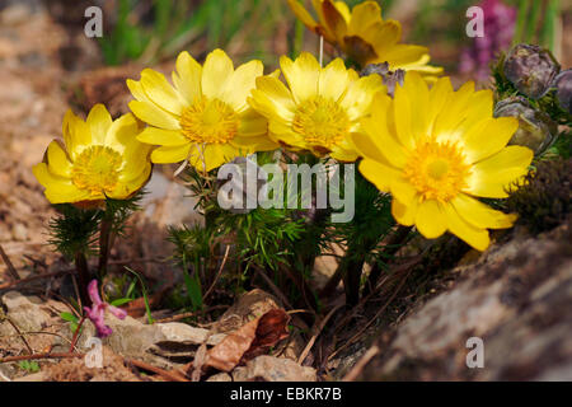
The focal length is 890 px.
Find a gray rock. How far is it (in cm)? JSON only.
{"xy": [273, 370], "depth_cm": 29.2}
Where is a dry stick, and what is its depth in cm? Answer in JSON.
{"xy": [371, 319], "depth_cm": 32.4}
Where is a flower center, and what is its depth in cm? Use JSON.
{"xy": [437, 171], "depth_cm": 28.5}
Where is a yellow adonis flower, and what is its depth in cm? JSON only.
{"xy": [442, 158], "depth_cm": 29.3}
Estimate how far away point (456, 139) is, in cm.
30.1
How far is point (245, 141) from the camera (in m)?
0.307
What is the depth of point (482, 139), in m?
0.298
